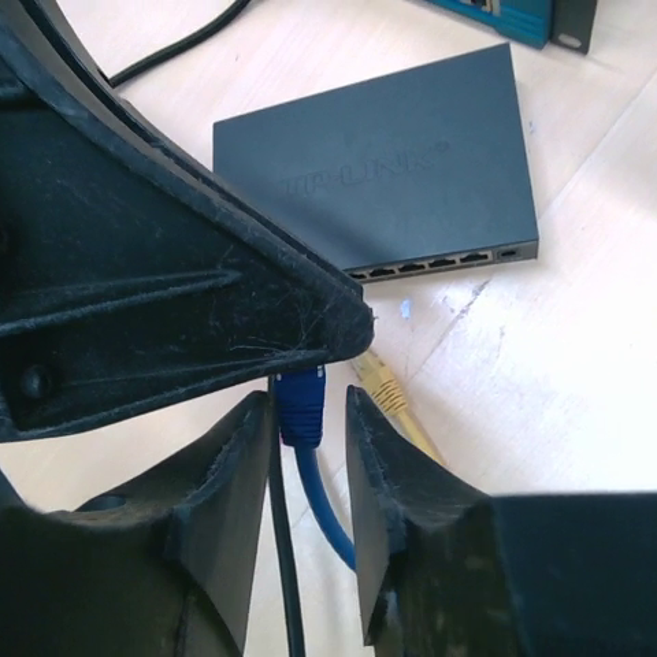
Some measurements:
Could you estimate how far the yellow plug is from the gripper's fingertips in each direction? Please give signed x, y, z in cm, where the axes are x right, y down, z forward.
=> 3.0, 0.4, 10.2
